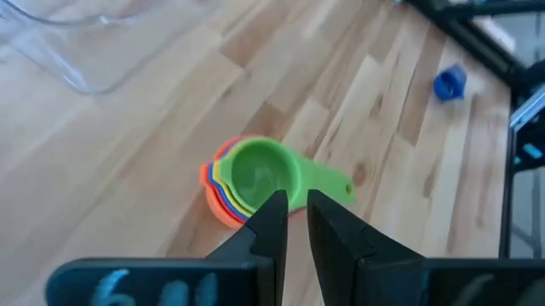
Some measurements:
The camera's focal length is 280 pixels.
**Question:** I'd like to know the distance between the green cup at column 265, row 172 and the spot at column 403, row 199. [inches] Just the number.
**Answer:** 9

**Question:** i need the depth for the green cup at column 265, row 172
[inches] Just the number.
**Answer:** 10

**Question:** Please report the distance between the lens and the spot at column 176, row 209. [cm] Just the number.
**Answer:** 26

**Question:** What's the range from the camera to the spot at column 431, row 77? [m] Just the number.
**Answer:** 0.48

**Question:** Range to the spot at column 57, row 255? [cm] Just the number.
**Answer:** 22

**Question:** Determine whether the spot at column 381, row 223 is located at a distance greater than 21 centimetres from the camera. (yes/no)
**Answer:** yes

